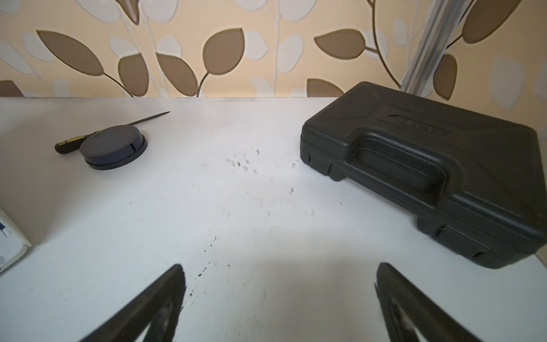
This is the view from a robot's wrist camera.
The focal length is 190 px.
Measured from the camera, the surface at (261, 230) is 22 cm away.
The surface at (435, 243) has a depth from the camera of 21 cm.
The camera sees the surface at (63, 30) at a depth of 39 cm.
